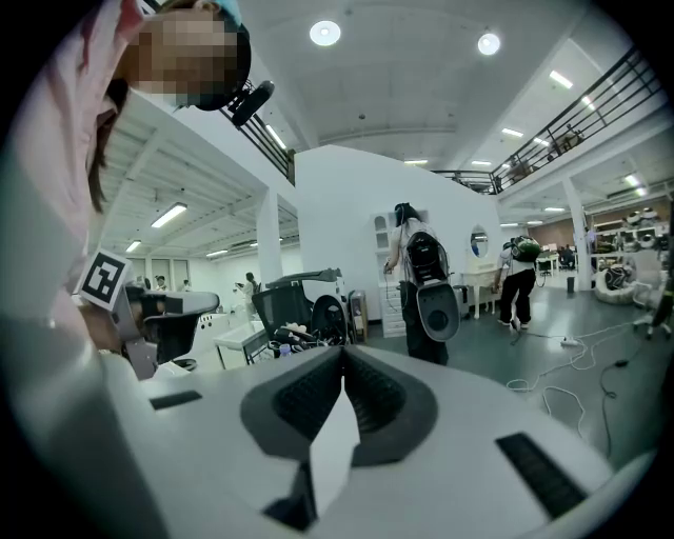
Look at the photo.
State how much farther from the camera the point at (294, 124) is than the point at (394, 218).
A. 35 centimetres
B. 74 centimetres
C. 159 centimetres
B.
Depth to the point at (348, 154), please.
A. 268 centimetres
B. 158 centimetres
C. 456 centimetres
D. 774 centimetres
A.
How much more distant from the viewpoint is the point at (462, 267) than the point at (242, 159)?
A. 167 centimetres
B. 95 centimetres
B.
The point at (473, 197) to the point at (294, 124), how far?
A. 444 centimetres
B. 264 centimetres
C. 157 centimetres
A.
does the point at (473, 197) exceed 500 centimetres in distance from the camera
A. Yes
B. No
B.
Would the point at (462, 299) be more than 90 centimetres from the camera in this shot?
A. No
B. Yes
B.
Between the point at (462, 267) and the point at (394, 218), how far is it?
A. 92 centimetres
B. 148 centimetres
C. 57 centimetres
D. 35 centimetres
B.
